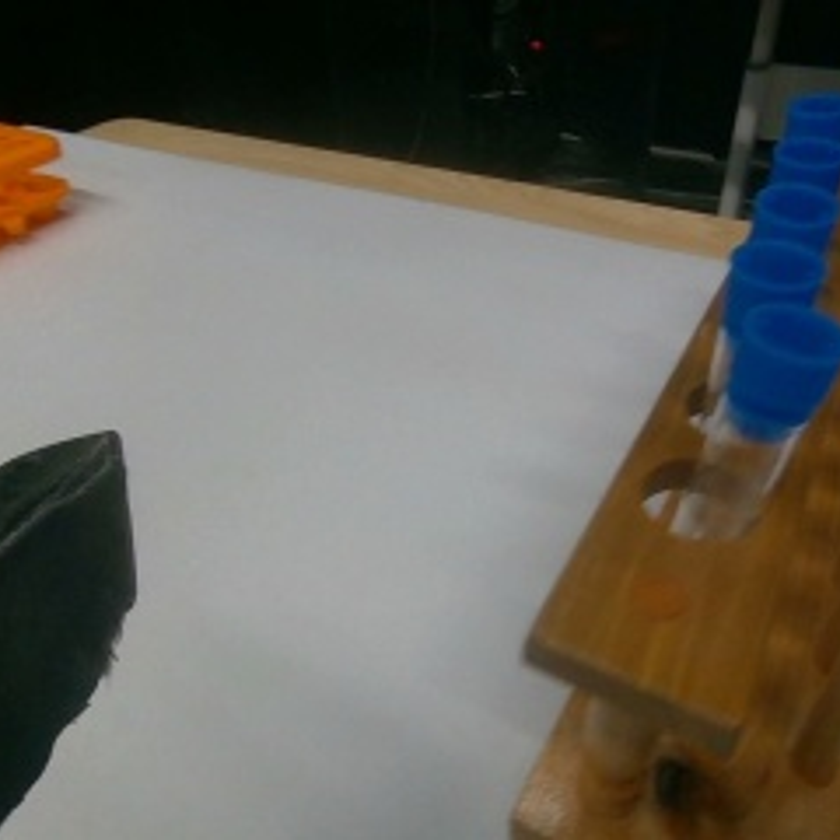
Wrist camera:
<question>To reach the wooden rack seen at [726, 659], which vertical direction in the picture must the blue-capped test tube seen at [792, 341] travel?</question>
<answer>down</answer>
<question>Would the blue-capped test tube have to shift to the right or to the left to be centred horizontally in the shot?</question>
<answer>left</answer>
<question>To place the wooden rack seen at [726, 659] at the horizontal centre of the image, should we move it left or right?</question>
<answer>left</answer>
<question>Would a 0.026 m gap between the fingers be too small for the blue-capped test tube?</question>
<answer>nope</answer>
